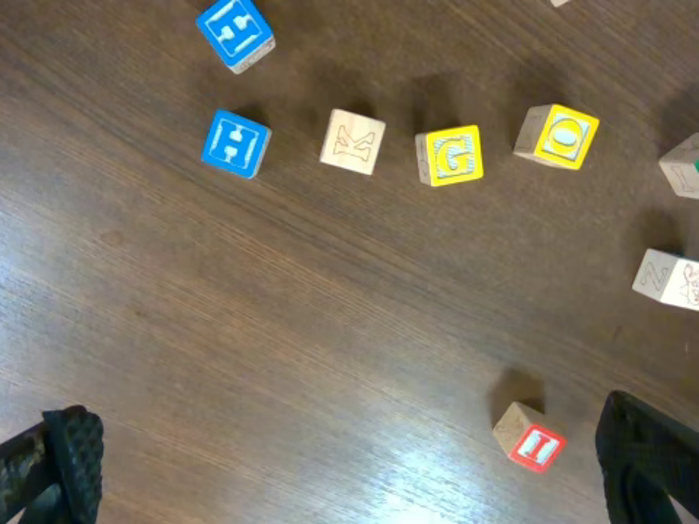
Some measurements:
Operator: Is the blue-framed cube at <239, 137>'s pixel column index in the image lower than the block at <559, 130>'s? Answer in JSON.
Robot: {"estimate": "yes"}
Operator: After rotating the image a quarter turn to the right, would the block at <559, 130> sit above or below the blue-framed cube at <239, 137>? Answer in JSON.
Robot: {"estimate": "below"}
